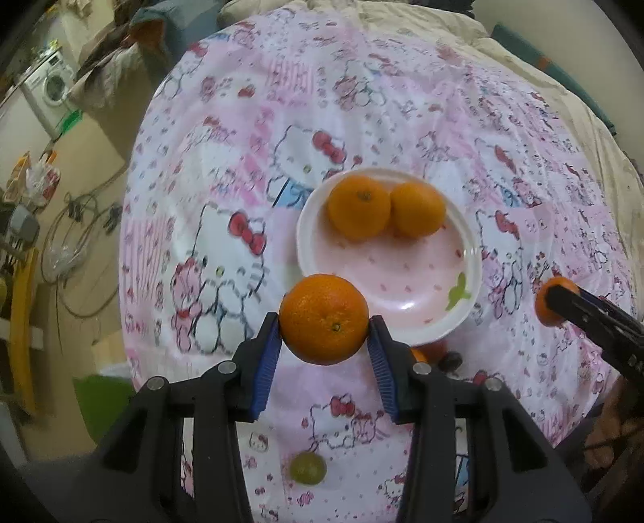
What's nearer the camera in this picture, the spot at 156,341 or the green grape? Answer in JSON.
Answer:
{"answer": "green grape"}
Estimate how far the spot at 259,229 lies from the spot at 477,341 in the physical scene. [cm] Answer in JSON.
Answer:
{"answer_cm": 25.5}
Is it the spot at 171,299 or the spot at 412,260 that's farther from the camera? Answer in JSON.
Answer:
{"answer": "spot at 412,260"}
